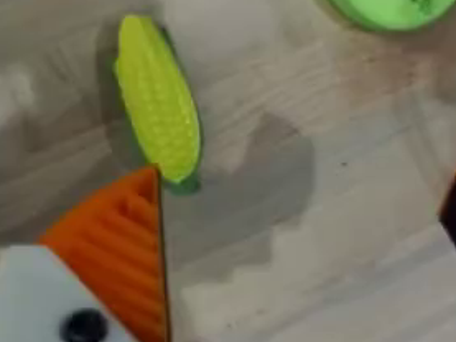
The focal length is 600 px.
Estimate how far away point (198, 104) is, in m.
0.340
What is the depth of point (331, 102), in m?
0.361
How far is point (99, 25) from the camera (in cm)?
32.6
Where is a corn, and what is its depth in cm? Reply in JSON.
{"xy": [157, 101], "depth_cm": 29.0}
